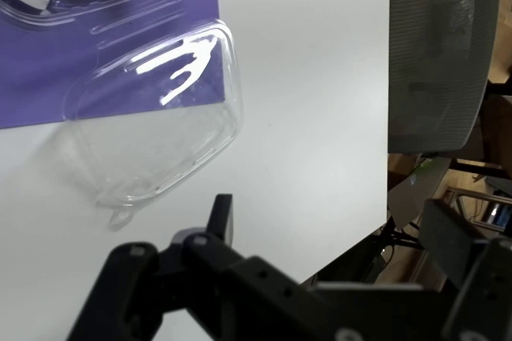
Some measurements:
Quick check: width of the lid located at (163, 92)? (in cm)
18 cm
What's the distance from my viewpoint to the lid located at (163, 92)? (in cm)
35 cm
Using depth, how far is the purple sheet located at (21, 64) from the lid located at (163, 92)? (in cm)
12 cm
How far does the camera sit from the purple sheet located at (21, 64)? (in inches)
11 in
